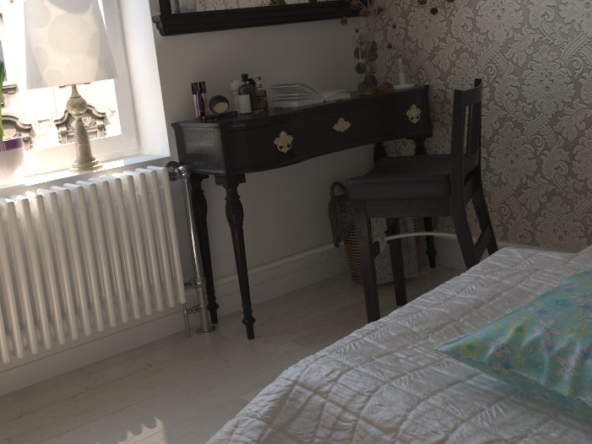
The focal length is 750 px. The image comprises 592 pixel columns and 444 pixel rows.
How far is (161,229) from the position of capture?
2.73m

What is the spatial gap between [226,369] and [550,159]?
56.7 inches

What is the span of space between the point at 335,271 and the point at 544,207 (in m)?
0.98

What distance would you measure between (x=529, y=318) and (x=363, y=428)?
300 mm

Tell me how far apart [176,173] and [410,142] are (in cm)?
117

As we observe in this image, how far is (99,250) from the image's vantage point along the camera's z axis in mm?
2597

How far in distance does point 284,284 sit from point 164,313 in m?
0.59

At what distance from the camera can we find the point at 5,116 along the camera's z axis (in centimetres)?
273

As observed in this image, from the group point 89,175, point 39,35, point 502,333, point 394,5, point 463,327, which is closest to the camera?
point 502,333

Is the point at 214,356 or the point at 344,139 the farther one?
the point at 344,139

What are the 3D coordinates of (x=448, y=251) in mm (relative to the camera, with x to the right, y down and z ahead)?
(674, 124, 3399)

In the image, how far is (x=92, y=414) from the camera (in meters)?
2.38

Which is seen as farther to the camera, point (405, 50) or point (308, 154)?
point (405, 50)

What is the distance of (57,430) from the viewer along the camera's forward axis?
2305mm

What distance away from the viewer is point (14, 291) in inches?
98.7

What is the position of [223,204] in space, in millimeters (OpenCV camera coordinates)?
(-300, -72, 3081)

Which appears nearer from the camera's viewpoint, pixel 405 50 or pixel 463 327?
pixel 463 327

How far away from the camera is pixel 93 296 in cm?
260

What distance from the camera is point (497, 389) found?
1167 millimetres

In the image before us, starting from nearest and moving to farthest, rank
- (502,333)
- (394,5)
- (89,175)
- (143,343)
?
(502,333), (89,175), (143,343), (394,5)

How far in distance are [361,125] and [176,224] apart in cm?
84

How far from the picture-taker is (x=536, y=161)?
2939mm

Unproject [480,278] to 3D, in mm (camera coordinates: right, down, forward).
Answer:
(375, 111, 1567)
